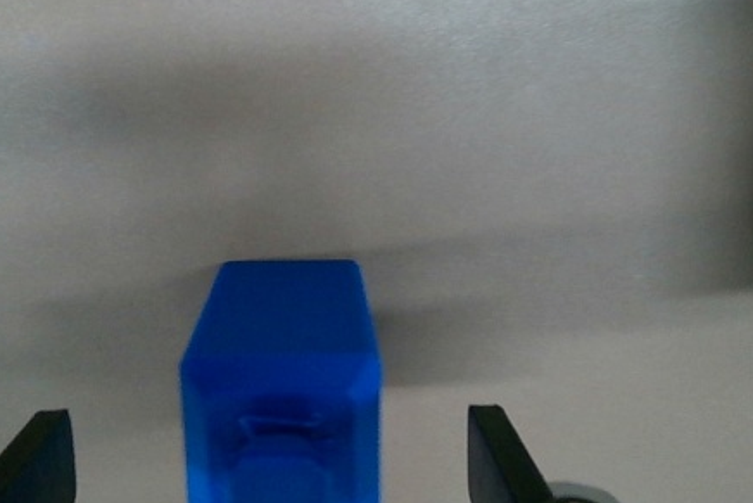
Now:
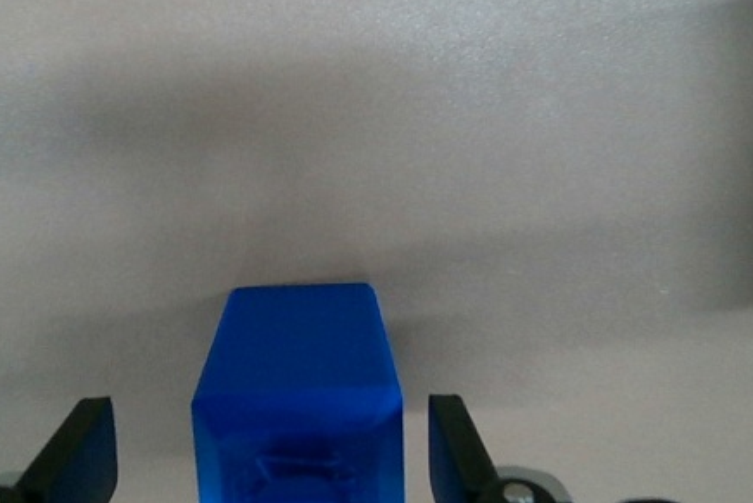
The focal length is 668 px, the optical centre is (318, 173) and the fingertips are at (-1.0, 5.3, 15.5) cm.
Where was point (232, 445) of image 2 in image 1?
[217, 404]
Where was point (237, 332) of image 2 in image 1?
[226, 301]
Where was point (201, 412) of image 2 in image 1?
[189, 373]
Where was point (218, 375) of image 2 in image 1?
[206, 340]
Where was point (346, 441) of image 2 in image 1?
[325, 403]
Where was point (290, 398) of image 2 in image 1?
[275, 361]
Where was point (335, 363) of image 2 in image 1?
[320, 332]
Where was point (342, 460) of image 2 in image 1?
[321, 421]
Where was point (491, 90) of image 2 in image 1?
[477, 77]
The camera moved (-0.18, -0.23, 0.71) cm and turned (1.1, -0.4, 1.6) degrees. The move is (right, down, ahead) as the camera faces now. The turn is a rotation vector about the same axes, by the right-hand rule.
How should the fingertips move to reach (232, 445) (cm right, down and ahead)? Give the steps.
Match in image 1: (217, 404)
Lens distortion: small
Corrected for the turn = (217, 404) rotated by (-1.1, 0.4, -1.6) degrees = (228, 421)
Shift in y = 421 - 445 = -24 px
Pixels from centre = 421 - 173 = 248 px
Depth = (focal length * move down - pixels from centre * move ahead) / shift = (668 * (-0.23) - 248 * 0.71) / (-24) = (-153.64 - 176.08) / (-24) = -329.72 / (-24) = 13.7 cm
Right of the camera = (x - centre x) * depth / focal length = (232 - 318) * 13.7 / 668 = -1.8 cm
Down from the camera = (y - centre y) * depth / focal length = (445 - 173) * 13.7 / 668 = 5.6 cm
Offset = (right, down, depth) - fingertips = (-1.8, 5.6, 13.7) - (-1.0, 5.3, 15.5) = (-0.8, 0.3, -1.8) cm
Between the fingers? yes
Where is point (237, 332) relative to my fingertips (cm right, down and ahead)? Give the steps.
Match in image 1: (226, 301)
Lens distortion: small
Corrected for the turn = (226, 301) rotated by (-1.1, 0.4, -1.6) degrees = (234, 317)
Shift in y = 317 - 332 = -15 px
Pixels from centre = 317 - 173 = 144 px
Depth = (focal length * move down - pixels from centre * move ahead) / shift = (668 * (-0.23) - 144 * 0.71) / (-15) = (-153.64 - 102.24) / (-15) = -255.88 / (-15) = 17.1 cm
Right of the camera = (x - centre x) * depth / focal length = (237 - 318) * 17.1 / 668 = -2.1 cm
Down from the camera = (y - centre y) * depth / focal length = (332 - 173) * 17.1 / 668 = 4.1 cm
Offset = (right, down, depth) - fingertips = (-2.1, 4.1, 17.1) - (-1.0, 5.3, 15.5) = (-1.1, -1.2, 1.6) cm
Between the fingers? no
